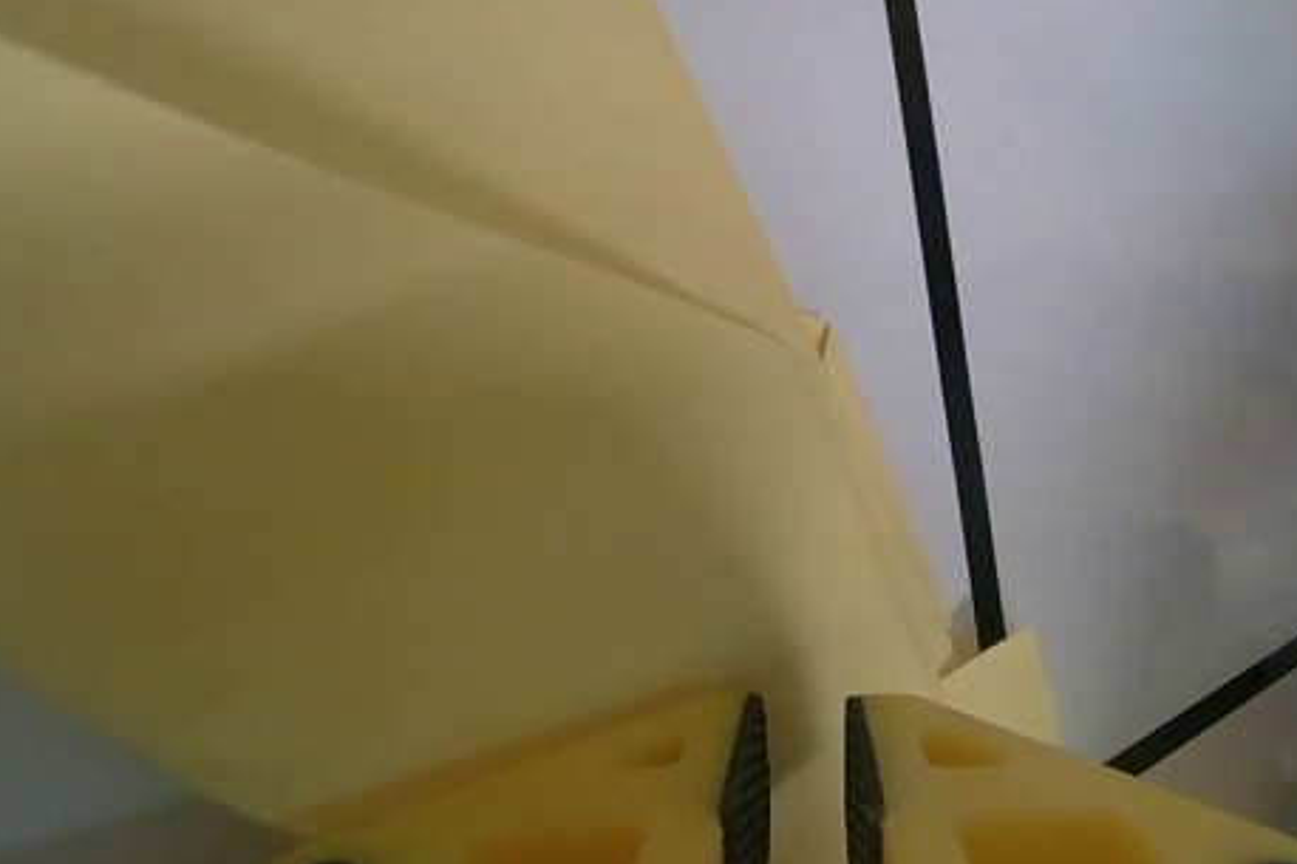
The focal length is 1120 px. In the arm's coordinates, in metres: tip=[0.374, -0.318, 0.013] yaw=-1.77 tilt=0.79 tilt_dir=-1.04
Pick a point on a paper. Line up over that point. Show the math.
Paper: at (315, 358)
Going straight down, the gripper lands at: (780, 733)
Error right in the picture ≈ -0.038 m
Error up in the picture ≈ 0.032 m
Picture right, in the arm's axes = (cos(yaw), sin(yaw)) = (cos(-1.77), sin(-1.77)) = (-0.198, -0.980)
Picture up, in the arm's axes = (-sin(yaw), cos(yaw)) = (0.980, -0.198)
Move = error right · picture right + error up · picture up = -0.038 · (-0.198, -0.980) + 0.032 · (0.980, -0.198) = (0.039, 0.031) m
New position = tip + move = (0.374, -0.318) + (0.039, 0.031) = (0.413, -0.287) m
Distance to move = √(0.039² + 0.031²) = 0.050 m
Lined up before moving (within 0.02 m)? 0.050 ≥ 0.02, so no
